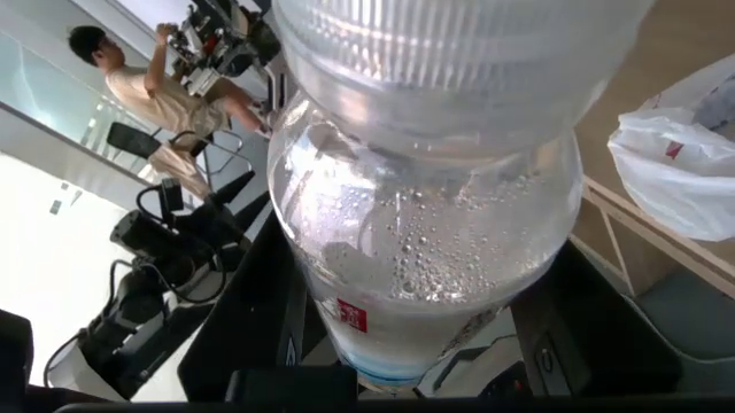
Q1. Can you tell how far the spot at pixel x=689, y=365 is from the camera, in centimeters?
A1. That's 84.2 cm.

